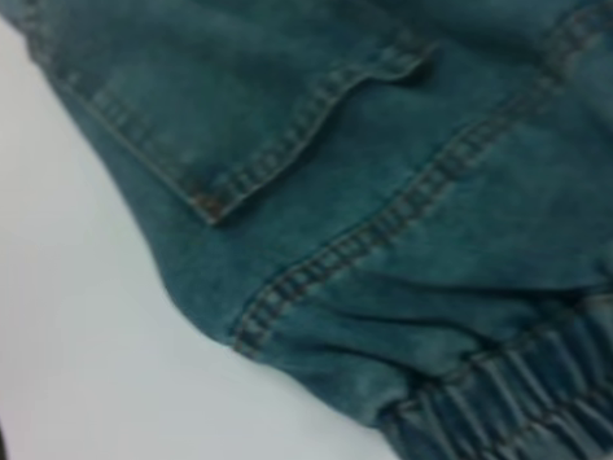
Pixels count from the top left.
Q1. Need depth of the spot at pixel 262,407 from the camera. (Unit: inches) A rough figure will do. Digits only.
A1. 11

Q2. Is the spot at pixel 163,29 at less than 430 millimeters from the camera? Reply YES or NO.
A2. YES

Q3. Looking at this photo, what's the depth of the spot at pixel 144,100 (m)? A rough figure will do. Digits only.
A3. 0.30

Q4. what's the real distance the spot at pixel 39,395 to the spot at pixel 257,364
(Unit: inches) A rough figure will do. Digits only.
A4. 3

